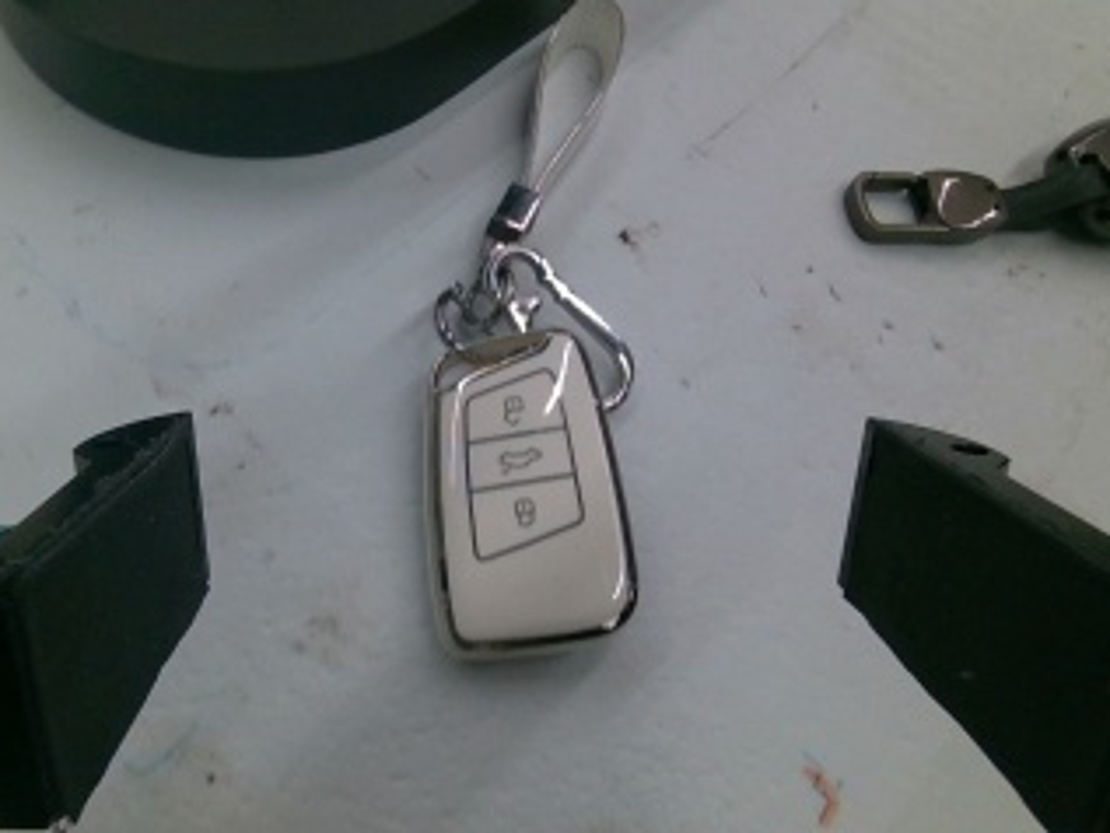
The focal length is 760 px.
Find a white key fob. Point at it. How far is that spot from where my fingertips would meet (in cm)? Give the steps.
Where the fingertips would meet: pixel (513, 463), depth ~ 11.4 cm
White key fob: pixel (526, 523), depth ~ 15.5 cm
Forward = object depth - fingertip depth = 15.5 - 11.4 = 4.1 cm
Right of the fingertips ~ 0.6 cm
Down from the fingertips ~ 1.5 cm
Total distance = sqrt(forward**2 + right**2 + down**2) = sqrt(4.1**2 + 0.6**2 + 1.5**2) = 4.4 cm
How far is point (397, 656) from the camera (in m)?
0.16
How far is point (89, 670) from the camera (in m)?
0.07
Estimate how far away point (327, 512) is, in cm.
16.8
